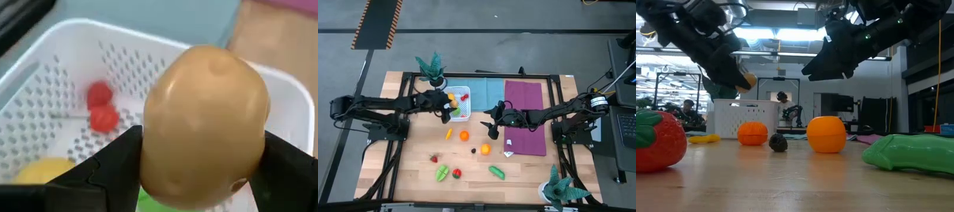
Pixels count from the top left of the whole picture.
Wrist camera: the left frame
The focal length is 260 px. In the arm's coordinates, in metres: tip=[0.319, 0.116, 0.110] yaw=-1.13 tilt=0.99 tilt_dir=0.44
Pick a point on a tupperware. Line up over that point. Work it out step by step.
Tupperware: at (28, 86)
Going straight down, the gripper lands at: (196, 137)
Offset right in the image: about -0.115 m
Offset up in the image: about 0.062 m
Image right, in the arm's axes = (cos(yaw), sin(yaw)) = (cos(-1.13), sin(-1.13)) = (0.427, -0.904)
Image up, in the arm's axes = (-sin(yaw), cos(yaw)) = (0.904, 0.427)
Move = offset right * image right + offset up * image up = -0.115 * (0.427, -0.904) + 0.062 * (0.904, 0.427) = (0.007, 0.130) m
Target = tip + move = (0.319, 0.116) + (0.007, 0.130) = (0.326, 0.246) m
Distance to move = sqrt(0.007^2 + 0.130^2) = 0.130 m
Lined up before moving (within 0.02 m)? 0.130 >= 0.02, so no
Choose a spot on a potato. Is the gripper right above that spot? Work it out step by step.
Potato: at (205, 136)
Going straight down, the gripper lands at: (196, 137)
Offset right in the image: about -0.001 m
Offset up in the image: about -0.017 m
Image right, in the arm's axes = (cos(yaw), sin(yaw)) = (cos(-1.13), sin(-1.13)) = (0.427, -0.904)
Image up, in the arm's axes = (-sin(yaw), cos(yaw)) = (0.904, 0.427)
Move = offset right * image right + offset up * image up = -0.001 * (0.427, -0.904) + (-0.017) * (0.904, 0.427) = (-0.016, -0.006) m
Target = tip + move = (0.319, 0.116) + (-0.016, -0.006) = (0.303, 0.110) m
Distance to move = sqrt((-0.016)^2 + (-0.006)^2) = 0.017 m
Lined up (within 0.02 m)? 0.017 < 0.02, so yes
